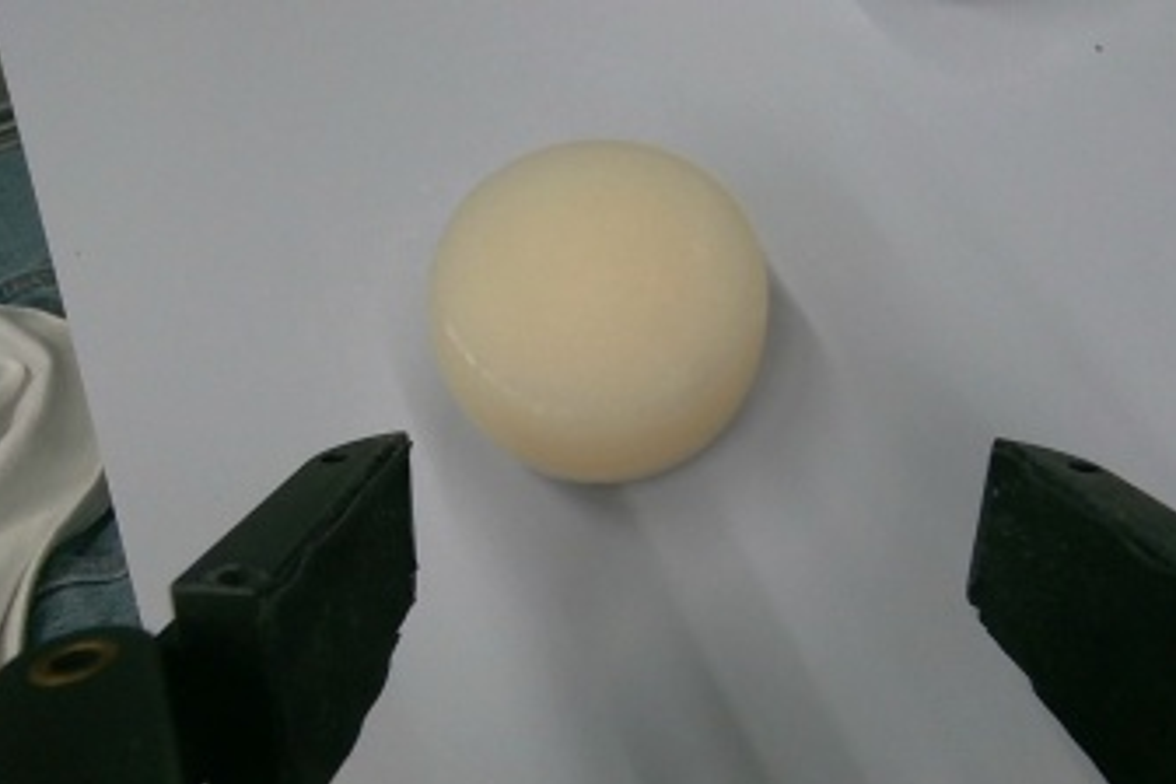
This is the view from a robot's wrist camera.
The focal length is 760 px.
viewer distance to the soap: 13 cm
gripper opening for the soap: 6 cm
